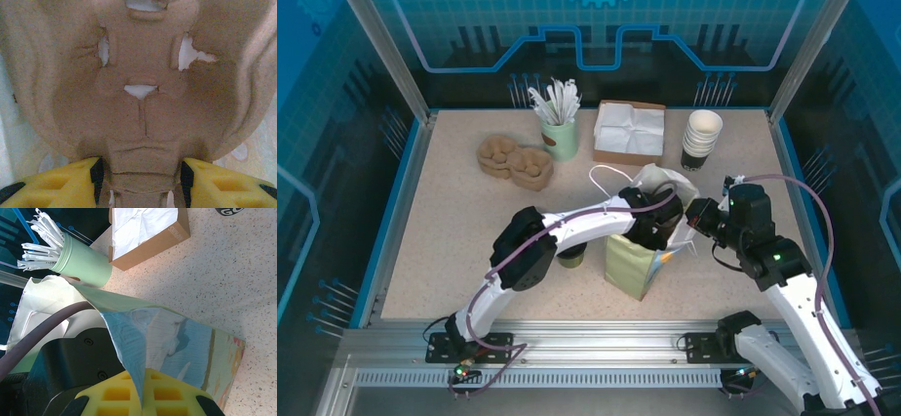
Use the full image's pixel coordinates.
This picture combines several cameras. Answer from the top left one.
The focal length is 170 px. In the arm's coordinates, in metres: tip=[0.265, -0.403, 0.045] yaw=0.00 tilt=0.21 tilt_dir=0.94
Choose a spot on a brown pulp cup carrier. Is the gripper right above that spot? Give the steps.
Brown pulp cup carrier: pixel (142, 108)
Going straight down, the gripper lands at: (140, 165)
Offset right in the image ~ 0.003 m
Offset up in the image ~ 0.029 m
Image right, in the arm's axes = (cos(yaw), sin(yaw)) = (cos(0.00), sin(0.00)) = (1.000, 0.000)
Image up, in the arm's axes = (-sin(yaw), cos(yaw)) = (0.000, 1.000)
Move = offset right * image right + offset up * image up = 0.003 * (1.000, 0.000) + 0.029 * (0.000, 1.000) = (0.003, 0.029) m
New position = tip + move = (0.265, -0.403) + (0.003, 0.029) = (0.268, -0.374) m
Distance to move = sqrt(0.003**2 + 0.029**2) = 0.029 m
Lined up (within 0.02 m)? 0.029 >= 0.02, so no
